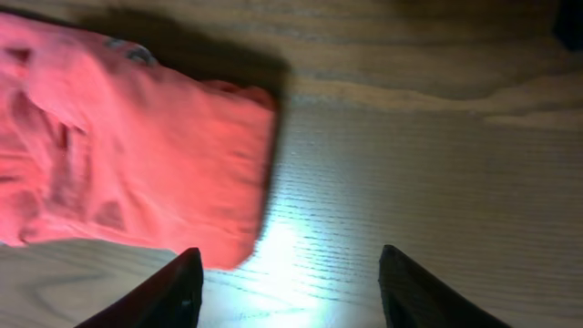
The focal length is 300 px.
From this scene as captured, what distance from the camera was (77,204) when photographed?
0.761ft

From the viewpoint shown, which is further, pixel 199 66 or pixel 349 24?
pixel 199 66

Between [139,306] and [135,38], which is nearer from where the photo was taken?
[139,306]

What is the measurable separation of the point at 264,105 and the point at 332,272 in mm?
154

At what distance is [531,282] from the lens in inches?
9.11

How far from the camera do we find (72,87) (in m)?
0.202

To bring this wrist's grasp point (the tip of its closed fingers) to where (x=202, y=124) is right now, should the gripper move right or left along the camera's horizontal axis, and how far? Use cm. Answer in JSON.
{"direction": "left", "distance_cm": 5.7}

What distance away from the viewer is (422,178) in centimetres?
22.5

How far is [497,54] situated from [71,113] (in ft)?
0.988

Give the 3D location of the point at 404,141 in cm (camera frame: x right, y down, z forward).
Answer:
(8.6, -1.6, 22.1)

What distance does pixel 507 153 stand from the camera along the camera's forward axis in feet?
0.695

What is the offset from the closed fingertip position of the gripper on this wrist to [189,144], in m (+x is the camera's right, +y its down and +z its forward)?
(-0.067, -0.047, 0.105)

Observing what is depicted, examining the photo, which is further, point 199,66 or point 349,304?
point 349,304

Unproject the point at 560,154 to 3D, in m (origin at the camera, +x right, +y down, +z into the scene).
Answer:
(0.192, -0.006, 0.207)

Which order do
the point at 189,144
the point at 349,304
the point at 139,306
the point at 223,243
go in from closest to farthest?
the point at 139,306
the point at 189,144
the point at 223,243
the point at 349,304

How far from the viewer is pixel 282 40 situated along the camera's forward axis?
21.6cm

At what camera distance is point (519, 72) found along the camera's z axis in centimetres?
19.9

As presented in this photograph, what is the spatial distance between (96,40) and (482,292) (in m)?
0.354

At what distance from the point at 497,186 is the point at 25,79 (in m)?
0.373

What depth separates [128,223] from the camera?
0.227m

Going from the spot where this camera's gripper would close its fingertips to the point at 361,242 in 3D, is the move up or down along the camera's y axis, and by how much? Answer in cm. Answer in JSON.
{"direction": "down", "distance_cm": 3.1}

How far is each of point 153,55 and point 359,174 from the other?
18.8cm

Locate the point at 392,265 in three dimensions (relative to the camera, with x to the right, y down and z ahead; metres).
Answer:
(0.029, 0.029, 0.083)

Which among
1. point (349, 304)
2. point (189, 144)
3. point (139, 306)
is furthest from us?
point (349, 304)

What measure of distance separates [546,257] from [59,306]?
0.457m

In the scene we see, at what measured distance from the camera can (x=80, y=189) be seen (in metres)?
0.230

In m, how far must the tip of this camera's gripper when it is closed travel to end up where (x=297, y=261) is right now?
0.170
